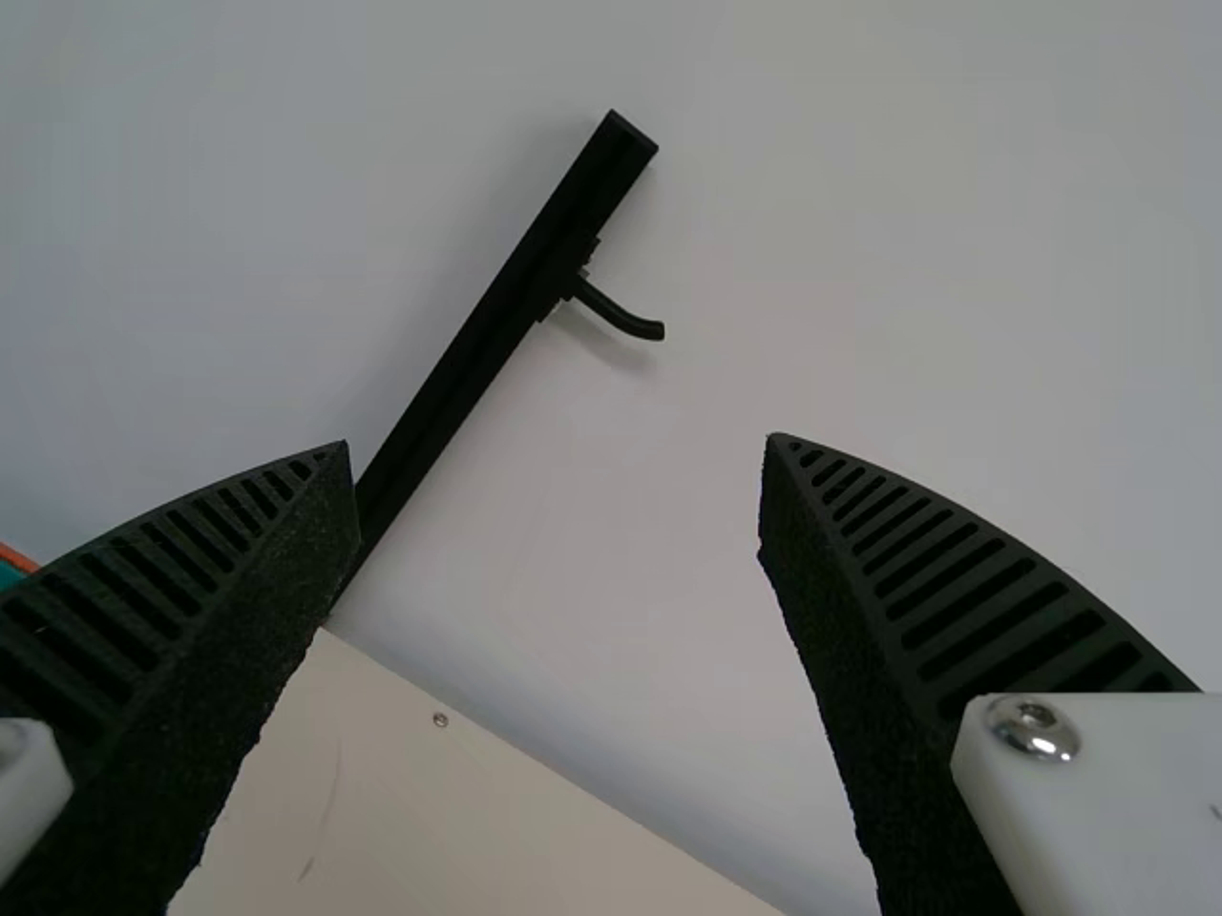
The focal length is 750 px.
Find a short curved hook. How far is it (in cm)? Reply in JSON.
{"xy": [619, 317], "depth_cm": 53.3}
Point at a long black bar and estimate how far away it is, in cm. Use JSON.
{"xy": [478, 353], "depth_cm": 53.5}
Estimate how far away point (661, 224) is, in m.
0.539
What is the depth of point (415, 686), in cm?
62.6
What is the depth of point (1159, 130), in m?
0.495
